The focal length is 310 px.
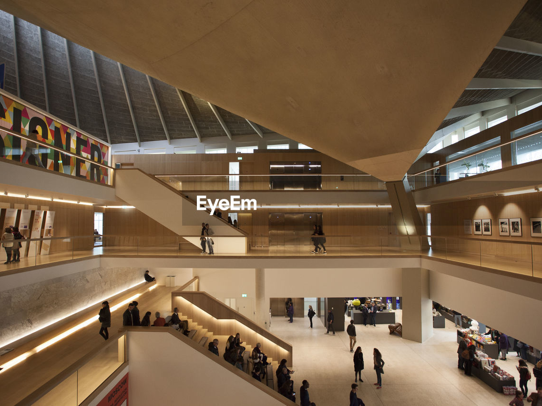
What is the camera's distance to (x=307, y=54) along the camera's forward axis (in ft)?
11.6

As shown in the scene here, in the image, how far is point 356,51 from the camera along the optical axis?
11.3 ft

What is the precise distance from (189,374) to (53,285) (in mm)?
6300

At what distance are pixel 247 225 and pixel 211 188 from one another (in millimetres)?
3469

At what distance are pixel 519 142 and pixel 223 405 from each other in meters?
11.9

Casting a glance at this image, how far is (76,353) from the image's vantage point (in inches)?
327

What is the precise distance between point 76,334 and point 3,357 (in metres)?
1.96

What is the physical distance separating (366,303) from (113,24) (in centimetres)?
1794

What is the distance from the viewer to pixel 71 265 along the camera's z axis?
35.5 ft

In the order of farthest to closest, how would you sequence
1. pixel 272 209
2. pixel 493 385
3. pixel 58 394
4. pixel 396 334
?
pixel 272 209
pixel 396 334
pixel 493 385
pixel 58 394

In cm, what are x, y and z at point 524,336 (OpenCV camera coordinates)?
(654, 345, 800)

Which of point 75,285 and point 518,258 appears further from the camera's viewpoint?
point 75,285

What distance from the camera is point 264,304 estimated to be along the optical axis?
1485 centimetres

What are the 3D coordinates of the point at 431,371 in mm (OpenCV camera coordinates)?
(5804, 6115, 11247)

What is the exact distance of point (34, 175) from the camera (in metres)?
9.02

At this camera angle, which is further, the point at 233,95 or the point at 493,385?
the point at 493,385

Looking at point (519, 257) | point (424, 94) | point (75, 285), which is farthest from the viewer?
point (75, 285)

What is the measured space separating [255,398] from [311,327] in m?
8.37

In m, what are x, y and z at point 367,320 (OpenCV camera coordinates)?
(5.33, 6.48, 17.11)

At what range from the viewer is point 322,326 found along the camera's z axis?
56.5 ft

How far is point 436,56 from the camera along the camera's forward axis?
3.52 meters

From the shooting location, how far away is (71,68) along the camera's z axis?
18.2m

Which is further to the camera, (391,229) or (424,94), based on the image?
(391,229)
